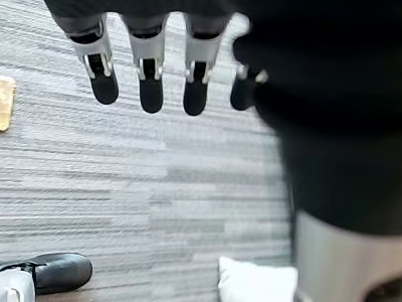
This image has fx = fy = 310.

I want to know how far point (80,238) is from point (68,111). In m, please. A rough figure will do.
0.25 m

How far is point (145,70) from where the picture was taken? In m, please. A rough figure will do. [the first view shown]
0.16 m

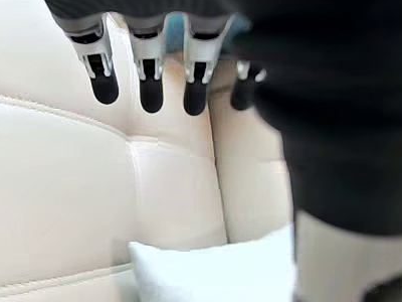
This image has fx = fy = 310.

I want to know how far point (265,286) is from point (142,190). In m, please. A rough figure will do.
0.20 m

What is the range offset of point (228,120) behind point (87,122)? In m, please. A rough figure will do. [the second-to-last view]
0.17 m

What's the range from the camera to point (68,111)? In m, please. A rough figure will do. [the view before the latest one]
0.63 m

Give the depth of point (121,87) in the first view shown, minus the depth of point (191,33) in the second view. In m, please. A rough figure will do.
0.56 m

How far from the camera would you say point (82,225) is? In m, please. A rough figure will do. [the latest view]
0.33 m

